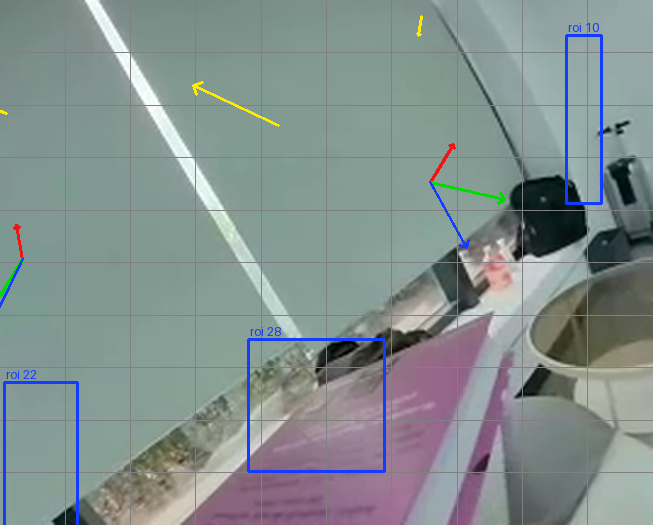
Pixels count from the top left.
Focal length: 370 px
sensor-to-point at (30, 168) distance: 33 in
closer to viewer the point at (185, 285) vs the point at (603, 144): The point at (185, 285)
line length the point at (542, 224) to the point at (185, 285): 65 in
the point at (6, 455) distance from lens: 25 in
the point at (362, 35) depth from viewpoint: 62 in
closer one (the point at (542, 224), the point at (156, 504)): The point at (156, 504)
